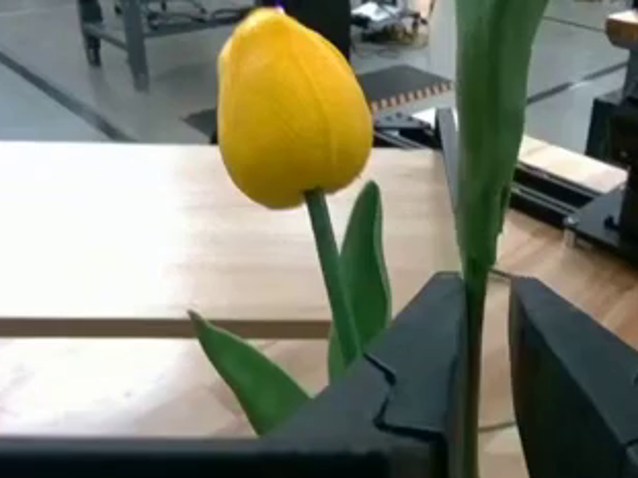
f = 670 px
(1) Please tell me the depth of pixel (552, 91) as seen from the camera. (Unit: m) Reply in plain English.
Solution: It's 3.50 meters away.
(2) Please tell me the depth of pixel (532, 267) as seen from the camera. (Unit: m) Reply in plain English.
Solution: It's 0.60 meters away.
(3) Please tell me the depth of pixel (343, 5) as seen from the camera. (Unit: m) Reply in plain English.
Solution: It's 3.62 meters away.
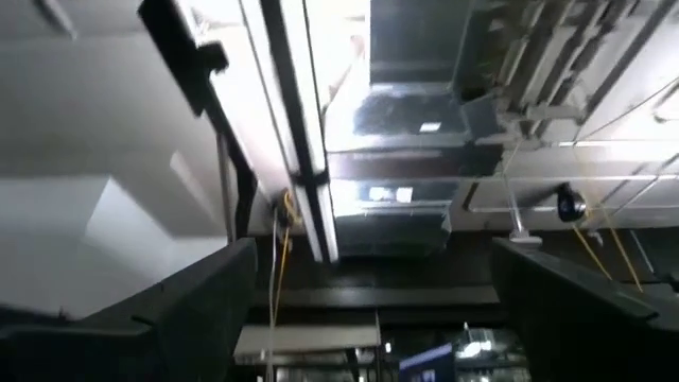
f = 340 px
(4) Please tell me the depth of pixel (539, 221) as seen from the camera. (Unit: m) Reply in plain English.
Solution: It's 3.61 meters away.
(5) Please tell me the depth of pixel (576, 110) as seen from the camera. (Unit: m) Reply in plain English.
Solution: It's 2.30 meters away.
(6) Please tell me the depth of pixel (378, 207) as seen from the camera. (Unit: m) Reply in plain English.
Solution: It's 2.82 meters away.
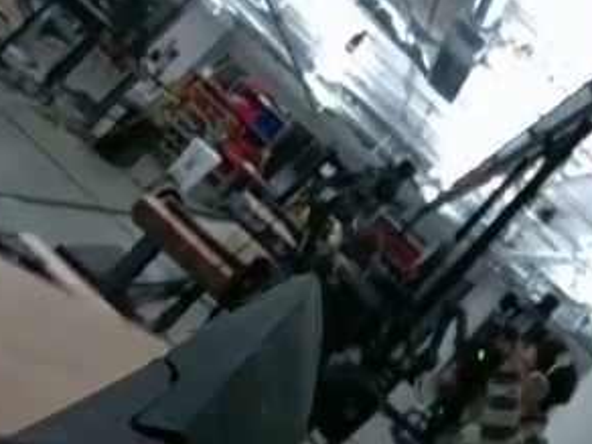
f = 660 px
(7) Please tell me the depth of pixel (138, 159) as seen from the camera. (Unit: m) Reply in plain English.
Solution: It's 5.45 meters away.
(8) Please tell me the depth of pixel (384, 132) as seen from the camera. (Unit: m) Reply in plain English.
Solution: It's 5.13 meters away.
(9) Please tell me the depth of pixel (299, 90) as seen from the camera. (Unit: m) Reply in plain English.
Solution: It's 5.26 meters away.
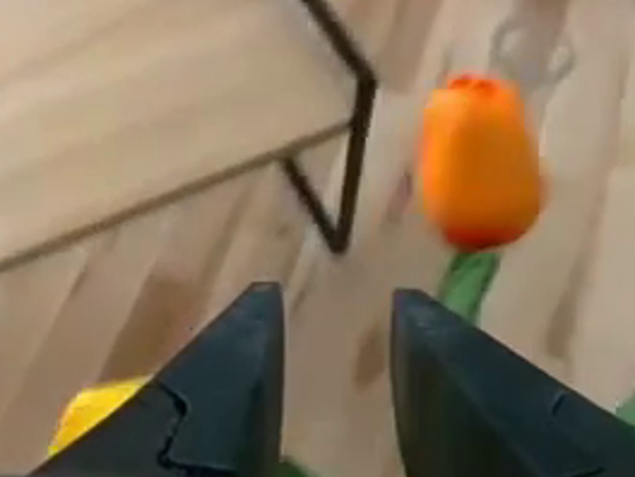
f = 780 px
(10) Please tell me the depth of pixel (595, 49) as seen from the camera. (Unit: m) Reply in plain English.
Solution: It's 0.61 meters away.
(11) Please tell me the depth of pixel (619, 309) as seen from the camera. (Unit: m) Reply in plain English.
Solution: It's 0.51 meters away.
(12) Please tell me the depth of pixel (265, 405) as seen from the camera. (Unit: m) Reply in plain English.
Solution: It's 0.08 meters away.
